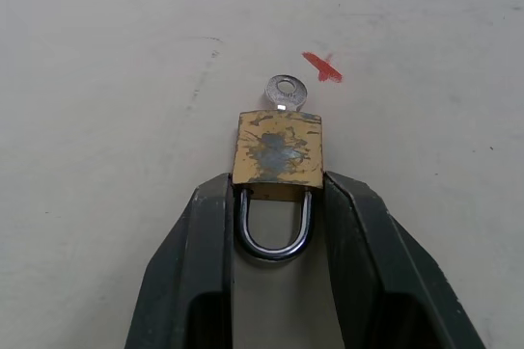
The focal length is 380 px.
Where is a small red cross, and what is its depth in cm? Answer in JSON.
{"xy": [323, 67], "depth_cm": 11.9}
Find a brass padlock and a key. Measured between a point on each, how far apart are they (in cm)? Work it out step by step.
Brass padlock: pixel (278, 153), depth ≈ 9.5 cm
Key: pixel (286, 92), depth ≈ 11.0 cm
Offset across the image ≈ 1.9 cm
Depth offset = 11.0 - 9.5 = 1.5 cm
Distance = √(offset across the image² + depth offset²) = √(1.9² + 1.5²) = 2.4 cm
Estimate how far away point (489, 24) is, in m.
0.130
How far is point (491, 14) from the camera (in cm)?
13.2
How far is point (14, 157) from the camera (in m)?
0.101
